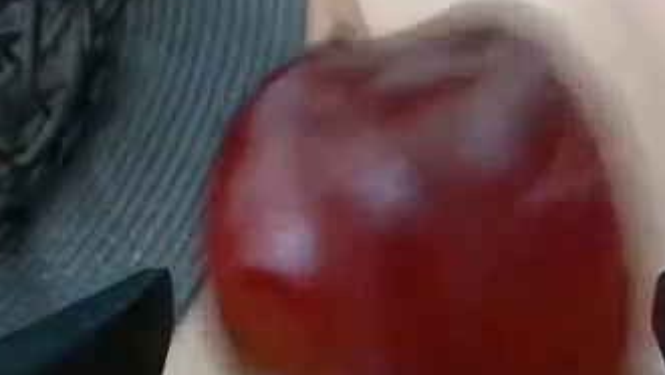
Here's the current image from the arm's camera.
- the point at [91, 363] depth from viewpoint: 8.1 cm.
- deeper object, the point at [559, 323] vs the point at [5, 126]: The point at [5, 126].
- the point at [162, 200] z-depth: 18.7 cm.
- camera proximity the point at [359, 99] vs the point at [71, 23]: The point at [359, 99].
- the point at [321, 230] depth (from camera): 9.5 cm.
